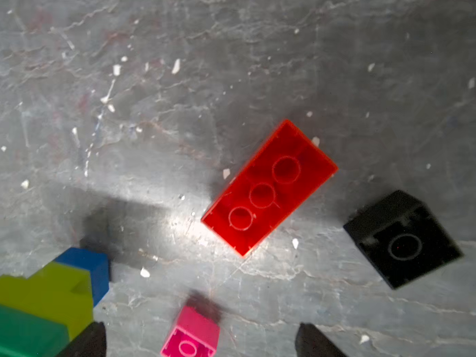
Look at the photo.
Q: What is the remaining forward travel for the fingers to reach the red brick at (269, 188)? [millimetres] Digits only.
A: 45
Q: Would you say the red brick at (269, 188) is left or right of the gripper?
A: right
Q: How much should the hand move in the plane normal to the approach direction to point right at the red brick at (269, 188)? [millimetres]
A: right 32 / up 41
